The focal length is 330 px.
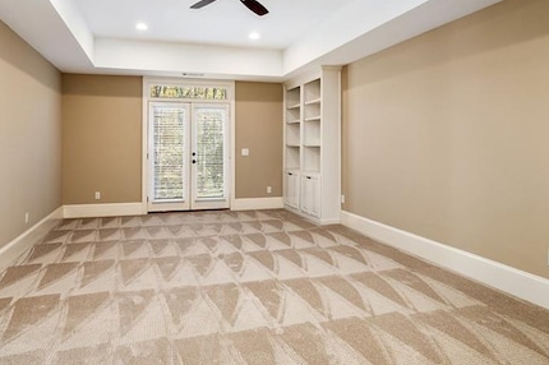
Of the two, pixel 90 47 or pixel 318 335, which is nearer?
pixel 318 335

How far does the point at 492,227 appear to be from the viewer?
331 centimetres

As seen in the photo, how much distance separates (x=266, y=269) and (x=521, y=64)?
116 inches

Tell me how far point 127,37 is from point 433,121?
4.59 m

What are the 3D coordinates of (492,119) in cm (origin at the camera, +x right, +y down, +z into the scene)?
(197, -61, 322)

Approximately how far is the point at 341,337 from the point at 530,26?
9.51 ft

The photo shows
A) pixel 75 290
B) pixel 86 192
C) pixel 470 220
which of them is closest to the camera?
pixel 75 290

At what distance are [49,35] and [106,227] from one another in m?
2.87

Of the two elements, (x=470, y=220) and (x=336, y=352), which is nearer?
(x=336, y=352)

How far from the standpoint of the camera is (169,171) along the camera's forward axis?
6075 millimetres

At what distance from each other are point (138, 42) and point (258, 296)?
14.7ft

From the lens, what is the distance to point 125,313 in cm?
249

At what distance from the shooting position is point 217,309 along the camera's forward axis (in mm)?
2625

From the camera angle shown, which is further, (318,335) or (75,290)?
(75,290)

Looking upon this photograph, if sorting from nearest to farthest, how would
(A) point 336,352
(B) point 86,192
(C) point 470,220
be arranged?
(A) point 336,352, (C) point 470,220, (B) point 86,192

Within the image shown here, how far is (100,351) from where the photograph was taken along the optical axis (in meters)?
2.02

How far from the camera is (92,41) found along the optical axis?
4641 mm

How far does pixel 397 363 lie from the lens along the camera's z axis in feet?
6.97

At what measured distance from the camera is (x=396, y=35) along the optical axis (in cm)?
383

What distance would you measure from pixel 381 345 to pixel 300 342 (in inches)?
20.1

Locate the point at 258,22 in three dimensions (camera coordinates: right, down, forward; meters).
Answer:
(-0.25, -2.27, 4.40)

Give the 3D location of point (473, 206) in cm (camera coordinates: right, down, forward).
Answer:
(190, 20, 347)

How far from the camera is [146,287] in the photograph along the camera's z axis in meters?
2.93
